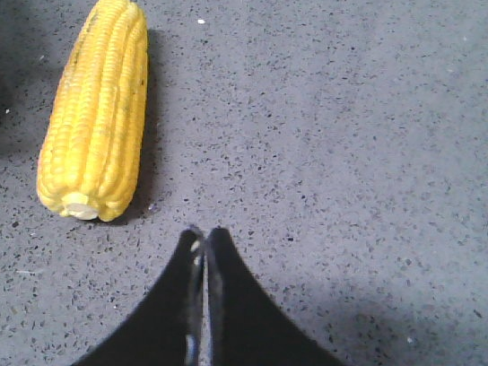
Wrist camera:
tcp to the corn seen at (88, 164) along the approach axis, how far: Around 3.7 inches
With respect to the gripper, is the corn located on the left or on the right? Left
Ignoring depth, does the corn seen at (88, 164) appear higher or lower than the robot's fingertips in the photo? Higher
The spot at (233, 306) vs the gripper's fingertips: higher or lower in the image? Lower
